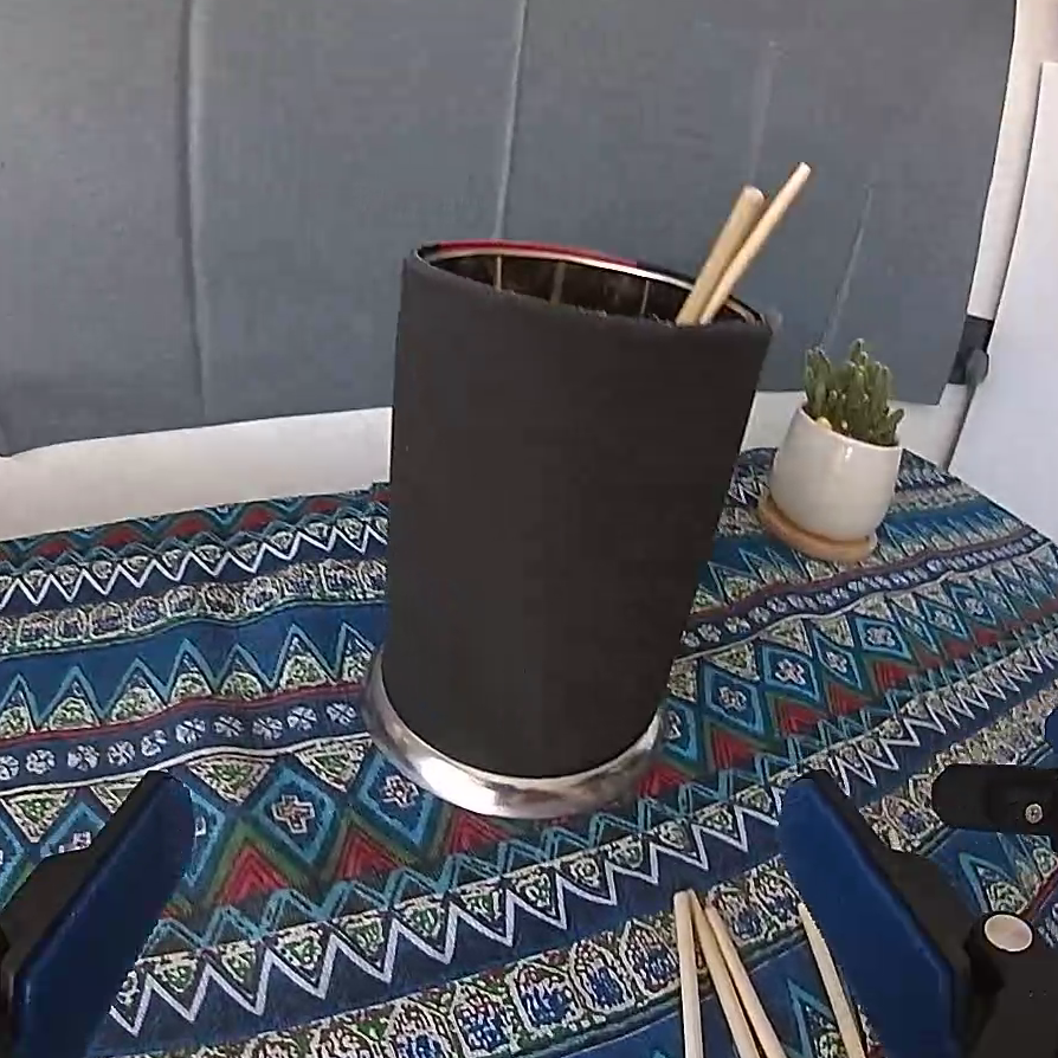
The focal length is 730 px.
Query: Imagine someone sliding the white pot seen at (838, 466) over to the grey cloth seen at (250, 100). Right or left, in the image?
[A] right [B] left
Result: [B] left
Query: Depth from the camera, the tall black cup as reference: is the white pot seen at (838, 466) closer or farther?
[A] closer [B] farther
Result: [B] farther
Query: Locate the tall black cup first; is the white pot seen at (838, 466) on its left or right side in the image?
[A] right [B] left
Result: [A] right
